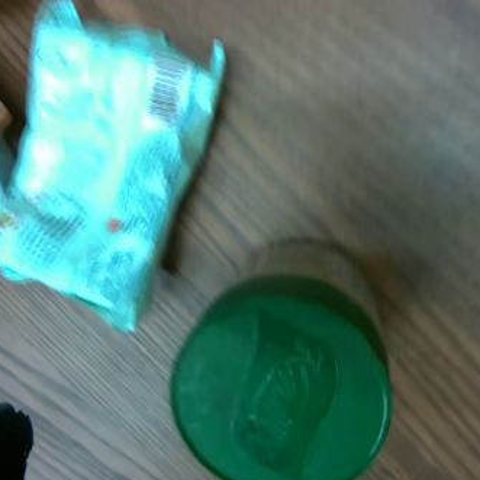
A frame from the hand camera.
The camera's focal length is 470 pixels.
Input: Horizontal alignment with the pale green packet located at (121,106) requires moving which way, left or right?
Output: left
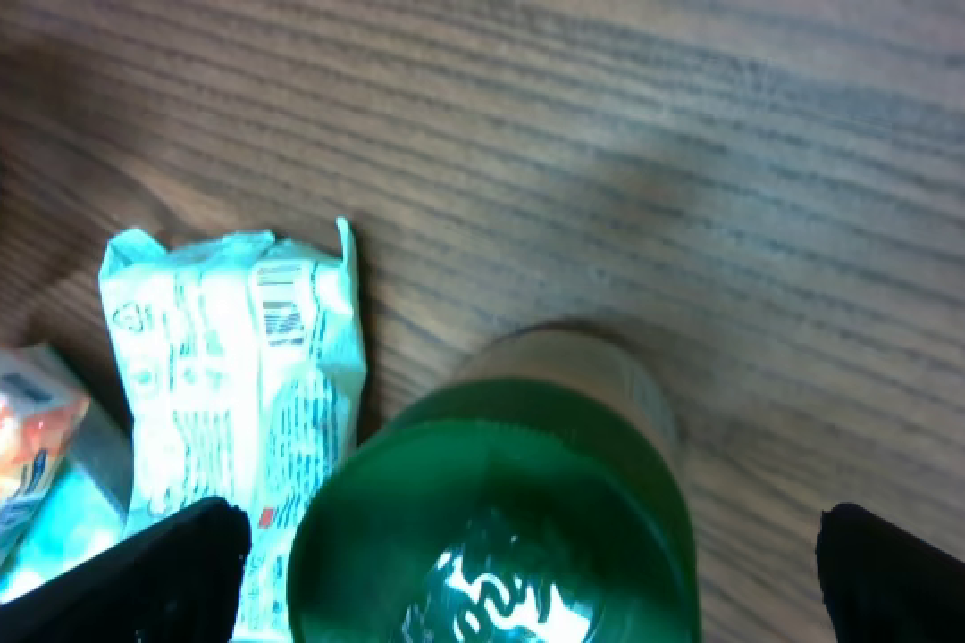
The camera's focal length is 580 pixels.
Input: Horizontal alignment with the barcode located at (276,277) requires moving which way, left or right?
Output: left
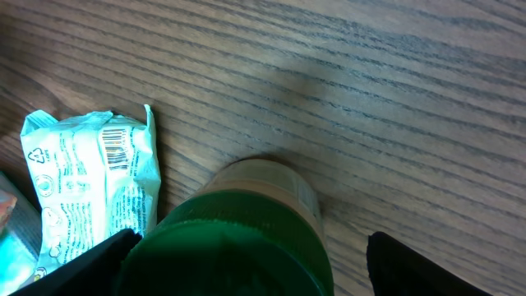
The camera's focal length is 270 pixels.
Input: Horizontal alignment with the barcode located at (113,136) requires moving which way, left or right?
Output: left
